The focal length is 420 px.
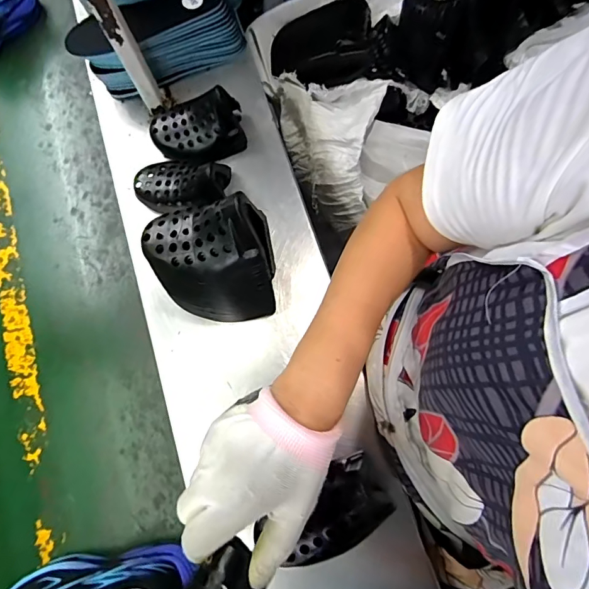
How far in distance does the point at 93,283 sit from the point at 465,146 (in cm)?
48.0

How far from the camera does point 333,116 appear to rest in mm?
701

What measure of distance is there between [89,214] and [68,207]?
0.034 metres

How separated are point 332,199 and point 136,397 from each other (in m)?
0.447

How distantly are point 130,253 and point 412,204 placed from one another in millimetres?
380

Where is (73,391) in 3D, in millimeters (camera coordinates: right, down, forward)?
(-279, 122, 530)

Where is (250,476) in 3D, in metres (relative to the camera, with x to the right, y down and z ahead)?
(-0.027, 0.113, 0.258)

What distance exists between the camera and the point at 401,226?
1.131ft

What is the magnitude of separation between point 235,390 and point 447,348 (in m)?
0.300

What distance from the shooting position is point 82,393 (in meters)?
0.527

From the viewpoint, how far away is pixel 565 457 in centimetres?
20.9

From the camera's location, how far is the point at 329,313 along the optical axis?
1.063 feet

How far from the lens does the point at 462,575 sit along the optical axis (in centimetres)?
47.7

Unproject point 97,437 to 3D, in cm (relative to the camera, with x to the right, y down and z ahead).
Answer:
(-24.2, 17.6, 51.6)

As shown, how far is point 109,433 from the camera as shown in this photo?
1.691 feet

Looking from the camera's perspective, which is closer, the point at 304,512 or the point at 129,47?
the point at 304,512

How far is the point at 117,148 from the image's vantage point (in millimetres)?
594

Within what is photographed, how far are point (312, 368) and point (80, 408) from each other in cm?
37.2

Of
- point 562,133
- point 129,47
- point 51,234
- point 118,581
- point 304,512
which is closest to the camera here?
point 562,133

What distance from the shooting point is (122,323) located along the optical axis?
0.539 m

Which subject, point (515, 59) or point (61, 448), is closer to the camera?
point (61, 448)

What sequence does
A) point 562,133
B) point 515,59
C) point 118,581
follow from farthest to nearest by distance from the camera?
point 515,59 → point 118,581 → point 562,133

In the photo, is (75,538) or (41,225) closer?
(75,538)
